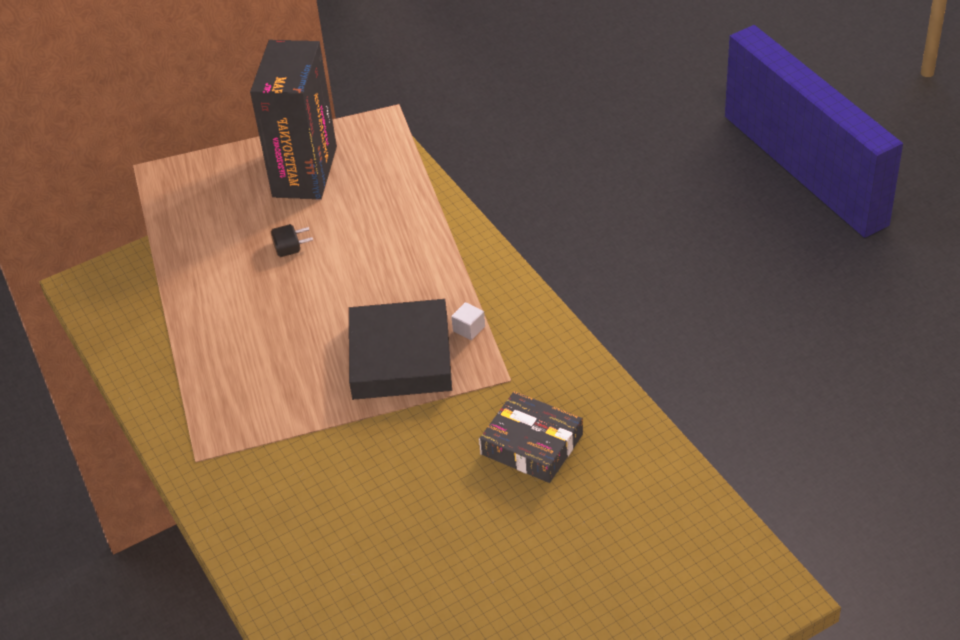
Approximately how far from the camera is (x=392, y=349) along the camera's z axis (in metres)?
1.786

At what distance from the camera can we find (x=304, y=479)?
170.7cm

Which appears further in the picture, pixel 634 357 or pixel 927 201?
pixel 927 201

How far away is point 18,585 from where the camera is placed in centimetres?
269.7

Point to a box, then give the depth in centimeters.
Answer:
(399, 349), 178.5 centimeters

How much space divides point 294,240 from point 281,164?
0.353 ft

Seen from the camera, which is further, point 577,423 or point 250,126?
point 250,126

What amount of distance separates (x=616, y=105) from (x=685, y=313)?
2.067 ft

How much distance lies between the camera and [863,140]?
9.871ft

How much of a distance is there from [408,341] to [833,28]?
211.6 cm

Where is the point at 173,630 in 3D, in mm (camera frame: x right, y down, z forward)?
(-496, 502, 2617)

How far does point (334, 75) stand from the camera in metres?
3.598

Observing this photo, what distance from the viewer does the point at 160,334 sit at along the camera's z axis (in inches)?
73.51

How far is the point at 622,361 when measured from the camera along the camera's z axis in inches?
116.44

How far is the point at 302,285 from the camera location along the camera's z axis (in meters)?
1.906

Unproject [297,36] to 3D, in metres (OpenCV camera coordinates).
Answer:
(-0.255, -0.396, 2.257)

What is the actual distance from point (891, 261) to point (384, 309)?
5.084ft

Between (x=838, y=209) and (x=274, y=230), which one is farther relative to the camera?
(x=838, y=209)
